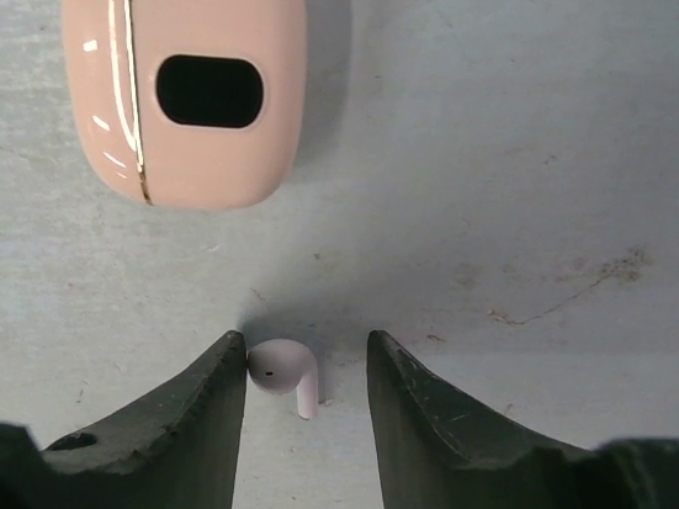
Query: Compute the depth of the white earbud in camera coordinates.
Result: 151 millimeters.
Query: How far must the arm move sideways so the gripper is aligned with the beige case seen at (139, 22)?
Result: 27 millimeters left.
Query: Find the left/right offset of the white earbud relative to the tips of the gripper.
Result: 6 millimeters left.
Query: In gripper-forward terms, how far away is the beige case from the tips?
Result: 7 millimeters.
